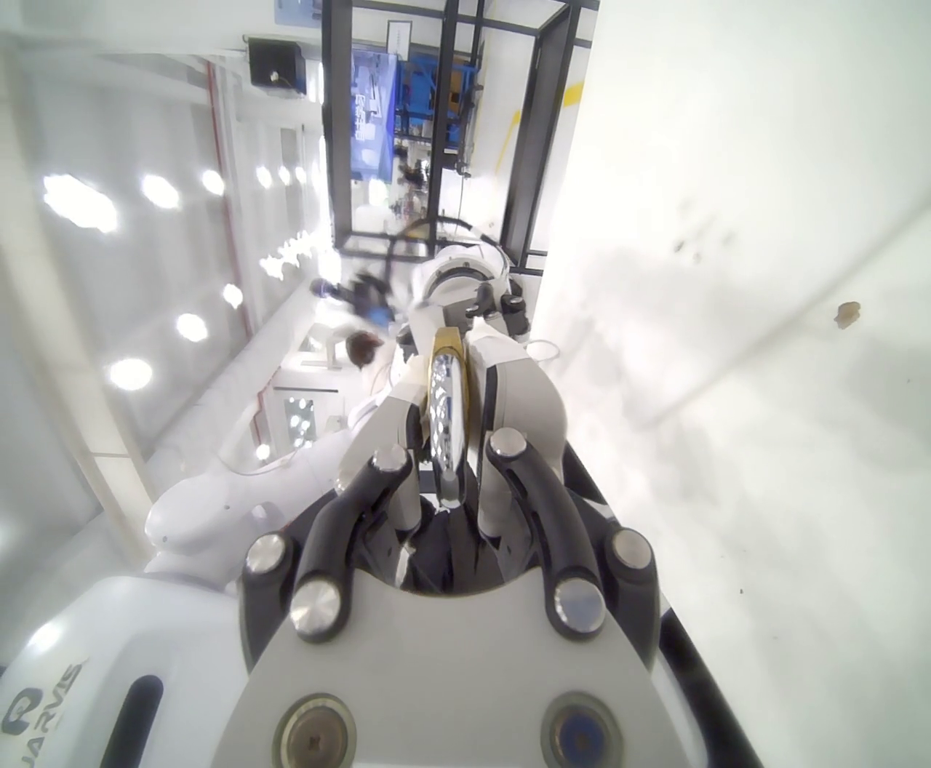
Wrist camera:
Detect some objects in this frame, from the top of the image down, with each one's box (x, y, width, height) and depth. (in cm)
black metal frame: [321, 0, 278, 275]; 98.3 cm
black metal frame: [500, 5, 81, 263]; 123.7 cm
ceiling light: [201, 169, 24, 27]; 390.7 cm
ceiling light: [141, 175, 39, 34]; 319.9 cm
ceiling light: [259, 255, 25, 26]; 510.0 cm
ceiling light: [222, 284, 22, 25]; 444.1 cm
ceiling light: [176, 313, 32, 30]; 383.1 cm
ceiling light: [109, 358, 44, 33]; 304.8 cm

